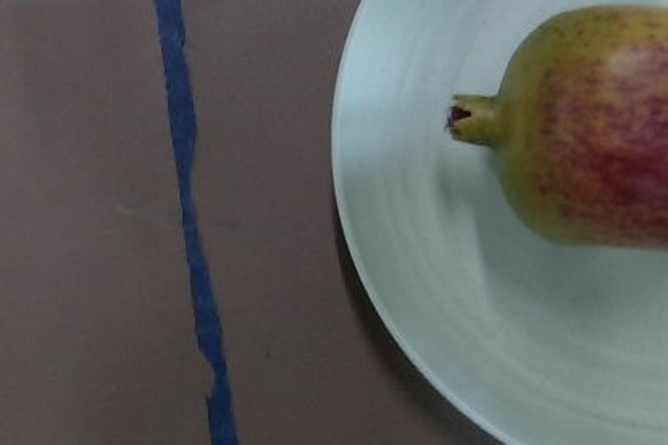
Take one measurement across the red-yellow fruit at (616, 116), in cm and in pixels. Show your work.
Real size ~ 6.5 cm
Edge pixels: (608, 244), (624, 5)
Size in the image = sqrt((624 - 608)**2 + (244 - 5)**2) = 240 px
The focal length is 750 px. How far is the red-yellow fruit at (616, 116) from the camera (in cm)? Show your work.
Depth = focal length * real size / size in the image = 750 * 6.5 / 240 = 20.3 cm
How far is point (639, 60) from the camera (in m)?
0.190
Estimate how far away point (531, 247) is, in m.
0.262
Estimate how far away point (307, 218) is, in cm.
27.9
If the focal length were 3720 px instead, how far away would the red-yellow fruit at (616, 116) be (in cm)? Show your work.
Depth = focal length * real size / size in the image = 3720 * 6.5 / 240 = 100.8 cm
